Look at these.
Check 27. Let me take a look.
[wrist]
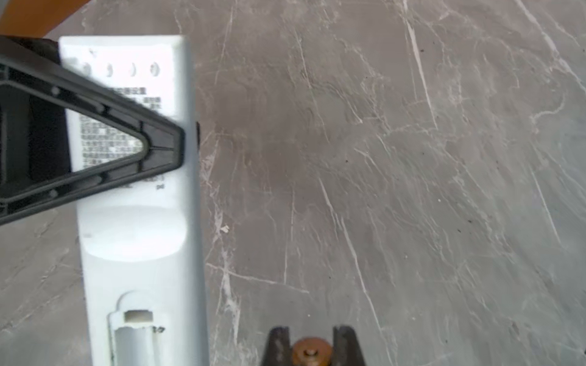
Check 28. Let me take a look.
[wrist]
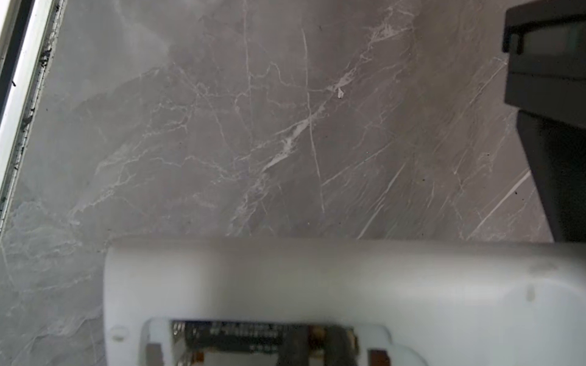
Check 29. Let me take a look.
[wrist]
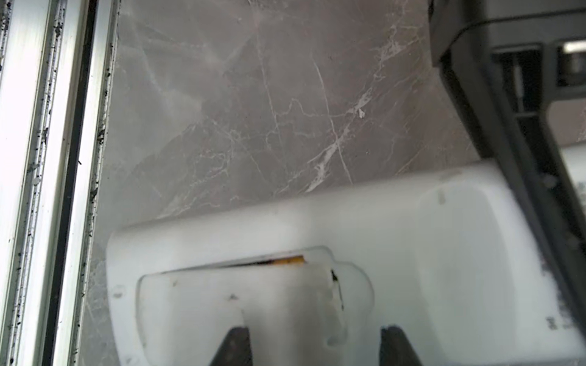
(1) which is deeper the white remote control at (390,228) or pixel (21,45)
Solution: pixel (21,45)
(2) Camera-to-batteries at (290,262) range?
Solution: 11.6 centimeters
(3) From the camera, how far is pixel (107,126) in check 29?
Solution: 29.0 centimeters
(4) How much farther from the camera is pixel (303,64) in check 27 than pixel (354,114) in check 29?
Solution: 8.1 centimeters
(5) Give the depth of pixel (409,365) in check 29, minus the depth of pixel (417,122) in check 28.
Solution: -28.5 centimeters
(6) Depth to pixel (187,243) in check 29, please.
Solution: 12.6 centimeters
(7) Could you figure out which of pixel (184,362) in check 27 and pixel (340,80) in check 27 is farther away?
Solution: pixel (340,80) in check 27
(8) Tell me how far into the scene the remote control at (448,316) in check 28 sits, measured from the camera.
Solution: 8.4 centimeters
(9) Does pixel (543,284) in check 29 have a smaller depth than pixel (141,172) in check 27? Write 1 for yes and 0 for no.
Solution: 1
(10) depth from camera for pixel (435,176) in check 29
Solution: 10.7 centimeters
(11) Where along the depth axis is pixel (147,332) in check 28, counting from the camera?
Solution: 10.1 centimeters
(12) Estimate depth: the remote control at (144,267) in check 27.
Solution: 18.2 centimeters
